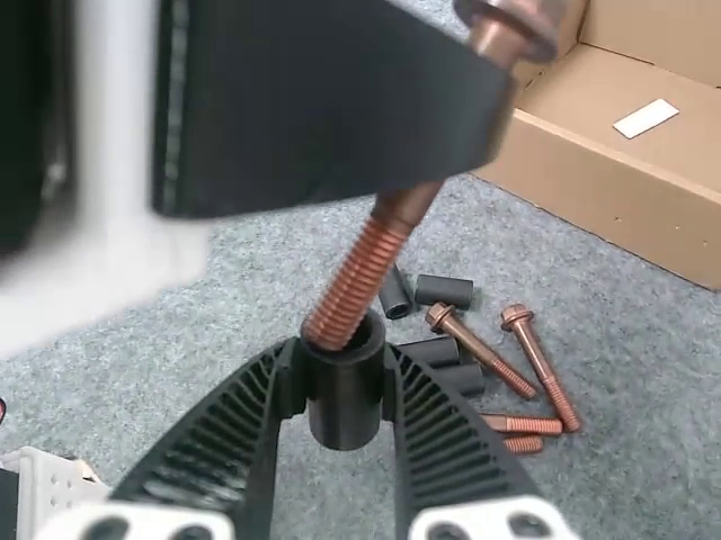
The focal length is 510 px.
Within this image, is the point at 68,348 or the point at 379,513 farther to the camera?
the point at 68,348

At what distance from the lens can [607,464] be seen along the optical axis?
263mm

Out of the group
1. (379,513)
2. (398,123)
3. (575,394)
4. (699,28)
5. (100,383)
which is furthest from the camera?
(699,28)

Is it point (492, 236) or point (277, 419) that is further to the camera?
point (492, 236)

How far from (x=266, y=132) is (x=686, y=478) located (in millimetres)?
293

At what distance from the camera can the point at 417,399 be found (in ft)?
0.355

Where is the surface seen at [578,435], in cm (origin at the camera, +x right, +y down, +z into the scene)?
(11.0, 8.8, 27.2)

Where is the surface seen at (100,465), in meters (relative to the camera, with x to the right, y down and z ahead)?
(-0.151, 0.109, 0.284)

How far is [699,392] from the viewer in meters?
0.278

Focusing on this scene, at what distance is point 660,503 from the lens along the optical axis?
0.251m

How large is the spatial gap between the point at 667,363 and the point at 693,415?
3.0 centimetres

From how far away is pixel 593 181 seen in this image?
305mm

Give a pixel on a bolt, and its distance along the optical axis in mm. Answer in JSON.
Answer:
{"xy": [363, 270], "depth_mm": 105}

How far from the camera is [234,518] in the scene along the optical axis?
3.05 inches

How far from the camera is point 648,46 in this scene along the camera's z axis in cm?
40.6

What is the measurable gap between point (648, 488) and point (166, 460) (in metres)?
0.255

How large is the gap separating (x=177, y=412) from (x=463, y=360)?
17.0 cm

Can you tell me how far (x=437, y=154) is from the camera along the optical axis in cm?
7.6
